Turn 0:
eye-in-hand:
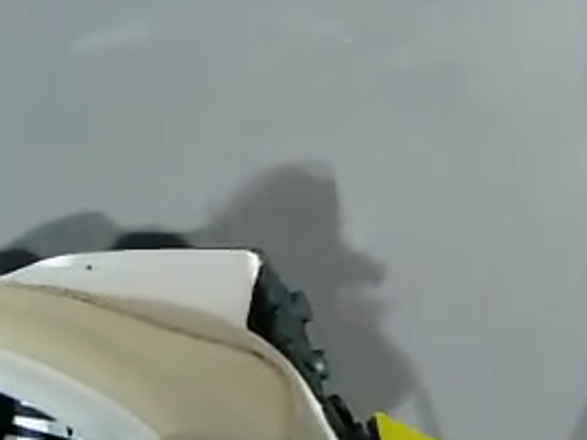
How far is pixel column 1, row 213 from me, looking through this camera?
36.0 centimetres
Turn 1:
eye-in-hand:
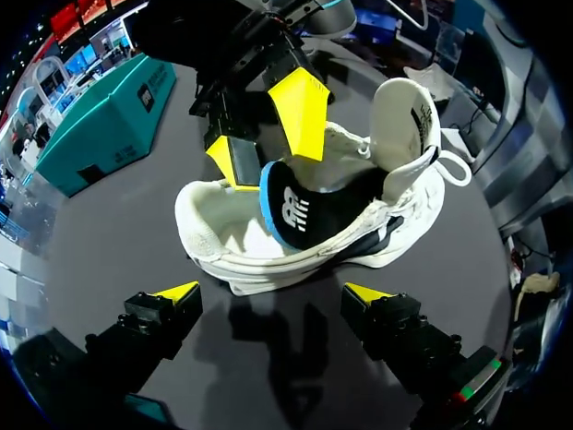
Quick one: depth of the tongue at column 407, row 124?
9.3 centimetres
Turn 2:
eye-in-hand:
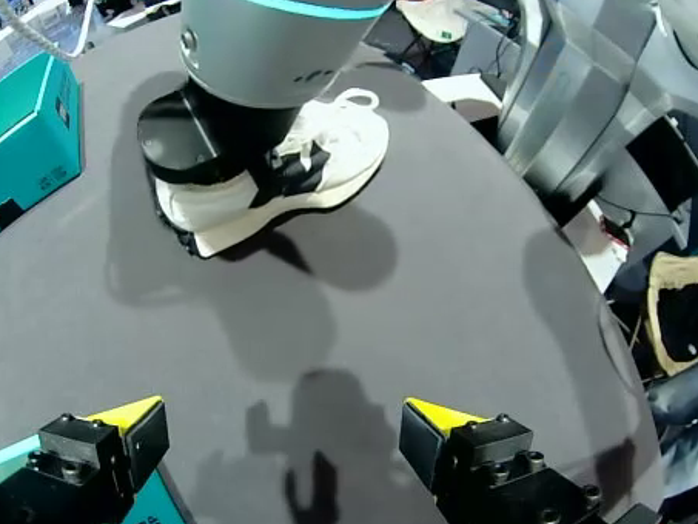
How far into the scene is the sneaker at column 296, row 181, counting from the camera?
32.6 centimetres
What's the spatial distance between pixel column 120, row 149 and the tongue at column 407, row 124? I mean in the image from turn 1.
39.6 centimetres
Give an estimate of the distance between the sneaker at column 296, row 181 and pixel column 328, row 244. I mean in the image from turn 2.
8.0 centimetres
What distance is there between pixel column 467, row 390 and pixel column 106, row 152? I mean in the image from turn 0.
39.2 centimetres
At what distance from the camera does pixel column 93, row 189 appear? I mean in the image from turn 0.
36.9 centimetres
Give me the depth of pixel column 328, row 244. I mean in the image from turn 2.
36.4 centimetres
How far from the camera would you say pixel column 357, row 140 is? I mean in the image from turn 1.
13.1 centimetres
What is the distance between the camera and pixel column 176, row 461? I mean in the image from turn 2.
23.6 centimetres
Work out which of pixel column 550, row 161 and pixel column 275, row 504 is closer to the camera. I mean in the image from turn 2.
pixel column 275, row 504
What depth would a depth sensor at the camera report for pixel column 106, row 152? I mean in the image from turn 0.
37.0 centimetres
